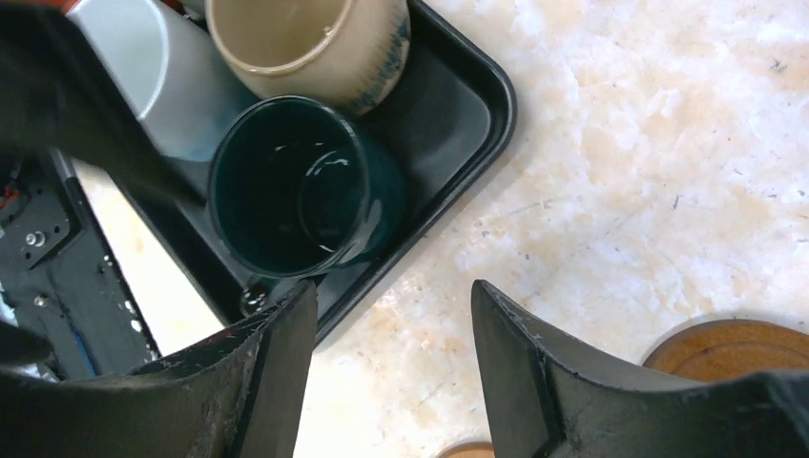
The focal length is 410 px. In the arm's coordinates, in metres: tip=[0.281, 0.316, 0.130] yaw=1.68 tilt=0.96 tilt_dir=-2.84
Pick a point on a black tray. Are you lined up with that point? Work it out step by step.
Black tray: at (442, 121)
Spot straight below the gripper: (447, 276)
Offset right in the image ~ -0.002 m
Offset up in the image ~ 0.098 m
Image right, in the arm's axes = (cos(yaw), sin(yaw)) = (cos(1.68), sin(1.68)) = (-0.109, 0.994)
Image up, in the arm's axes = (-sin(yaw), cos(yaw)) = (-0.994, -0.109)
Move = offset right * image right + offset up * image up = -0.002 * (-0.109, 0.994) + 0.098 * (-0.994, -0.109) = (-0.097, -0.013) m
Target = tip + move = (0.281, 0.316) + (-0.097, -0.013) = (0.184, 0.303) m
Distance to move = sqrt((-0.097)**2 + (-0.013)**2) = 0.098 m
Lined up (within 0.02 m)? 0.098 >= 0.02, so no
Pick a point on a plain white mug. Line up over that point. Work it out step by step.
Plain white mug: at (186, 95)
Spot straight below the gripper: (447, 276)
Offset right in the image ~ -0.137 m
Offset up in the image ~ 0.103 m
Image right, in the arm's axes = (cos(yaw), sin(yaw)) = (cos(1.68), sin(1.68)) = (-0.109, 0.994)
Image up, in the arm's axes = (-sin(yaw), cos(yaw)) = (-0.994, -0.109)
Move = offset right * image right + offset up * image up = -0.137 * (-0.109, 0.994) + 0.103 * (-0.994, -0.109) = (-0.087, -0.147) m
Target = tip + move = (0.281, 0.316) + (-0.087, -0.147) = (0.194, 0.169) m
Distance to move = sqrt((-0.087)**2 + (-0.147)**2) = 0.171 m
Lined up before moving (within 0.02 m)? 0.171 >= 0.02, so no
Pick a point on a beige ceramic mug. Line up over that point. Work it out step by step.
Beige ceramic mug: at (321, 50)
Spot straight below the gripper: (447, 276)
Offset right in the image ~ -0.042 m
Offset up in the image ~ 0.106 m
Image right, in the arm's axes = (cos(yaw), sin(yaw)) = (cos(1.68), sin(1.68)) = (-0.109, 0.994)
Image up, in the arm's axes = (-sin(yaw), cos(yaw)) = (-0.994, -0.109)
Move = offset right * image right + offset up * image up = -0.042 * (-0.109, 0.994) + 0.106 * (-0.994, -0.109) = (-0.101, -0.053) m
Target = tip + move = (0.281, 0.316) + (-0.101, -0.053) = (0.180, 0.263) m
Distance to move = sqrt((-0.101)**2 + (-0.053)**2) = 0.114 m
Lined up before moving (within 0.02 m)? 0.114 >= 0.02, so no
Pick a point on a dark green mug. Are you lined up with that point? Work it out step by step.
Dark green mug: at (307, 186)
Spot straight below the gripper: (447, 276)
Offset right in the image ~ -0.095 m
Offset up in the image ~ 0.061 m
Image right, in the arm's axes = (cos(yaw), sin(yaw)) = (cos(1.68), sin(1.68)) = (-0.109, 0.994)
Image up, in the arm's axes = (-sin(yaw), cos(yaw)) = (-0.994, -0.109)
Move = offset right * image right + offset up * image up = -0.095 * (-0.109, 0.994) + 0.061 * (-0.994, -0.109) = (-0.050, -0.101) m
Target = tip + move = (0.281, 0.316) + (-0.050, -0.101) = (0.231, 0.215) m
Distance to move = sqrt((-0.050)**2 + (-0.101)**2) = 0.113 m
Lined up (within 0.02 m)? 0.113 >= 0.02, so no
